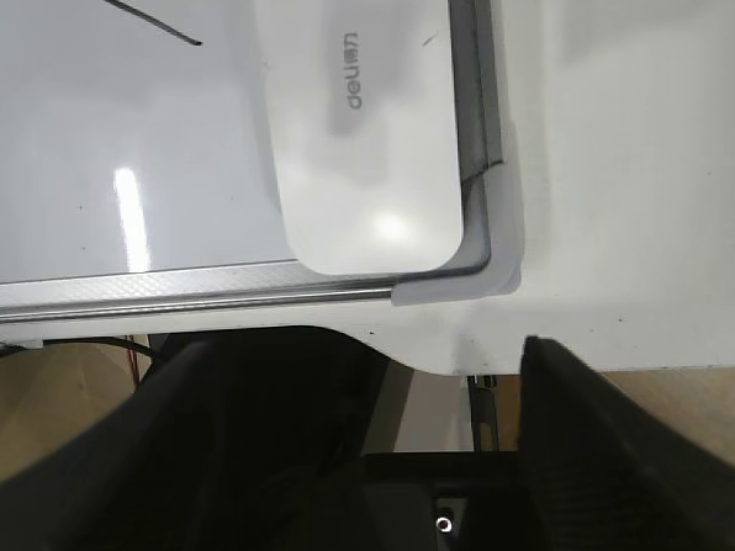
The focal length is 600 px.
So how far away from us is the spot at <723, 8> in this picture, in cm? 19.5 centimetres.
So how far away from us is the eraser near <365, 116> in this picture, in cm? 18.7 centimetres.
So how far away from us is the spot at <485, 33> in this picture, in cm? 20.4 centimetres.
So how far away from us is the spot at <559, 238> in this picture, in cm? 22.4 centimetres.
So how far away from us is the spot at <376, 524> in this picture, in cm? 27.3 centimetres.
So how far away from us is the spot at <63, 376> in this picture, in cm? 119.2 centimetres.
